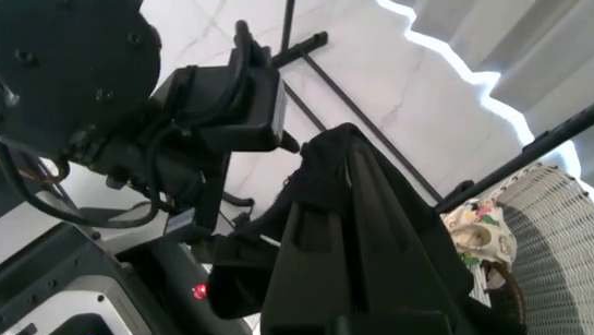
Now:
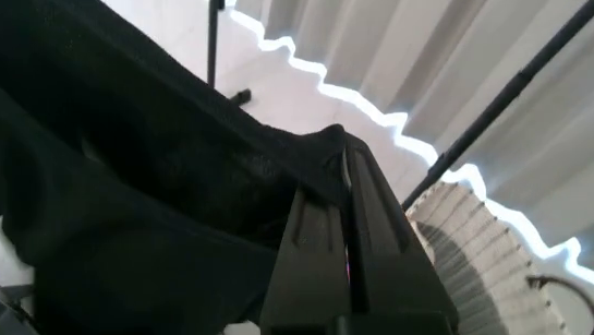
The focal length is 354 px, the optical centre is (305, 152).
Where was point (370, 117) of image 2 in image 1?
[457, 71]
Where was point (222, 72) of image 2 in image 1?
[301, 12]
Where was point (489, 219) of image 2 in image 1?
[591, 213]
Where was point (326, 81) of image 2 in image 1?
[413, 28]
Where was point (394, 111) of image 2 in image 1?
[485, 70]
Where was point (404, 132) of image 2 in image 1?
[493, 94]
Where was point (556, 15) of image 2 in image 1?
out of view
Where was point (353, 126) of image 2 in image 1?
[436, 77]
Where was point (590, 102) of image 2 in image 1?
out of view
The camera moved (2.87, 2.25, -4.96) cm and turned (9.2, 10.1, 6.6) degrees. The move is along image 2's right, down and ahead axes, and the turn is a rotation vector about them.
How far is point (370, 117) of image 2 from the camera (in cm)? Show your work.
Match in image 1: (457, 71)
Lens distortion: small
Without the rotation = (457, 71) rotated by (-9.2, -10.1, -6.6) degrees = (379, 120)
Disparity in x = 379 − 370 = 9 px, too small to triangulate
Depth ≈ 145.3 cm
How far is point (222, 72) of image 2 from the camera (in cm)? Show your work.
Match in image 1: (301, 12)
Lens distortion: small
Without the rotation = (301, 12) rotated by (-9.2, -10.1, -6.6) degrees = (227, 77)
Disparity in x = 227 − 222 = 5 px, too small to triangulate
Depth ≈ 142.5 cm
